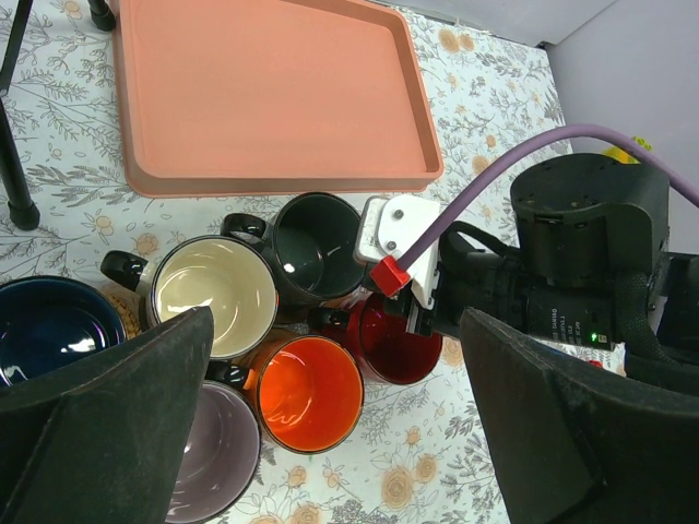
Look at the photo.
Prompt: How far are the fingers' ends from the orange cup at pixel (301, 382)? Use centimeters. Roughly is fine.
Response: roughly 27 centimeters

Prompt: how far is the red cup at pixel (391, 355) away from the gripper tips
Use centimeters. Roughly is fine.
Response: roughly 27 centimeters

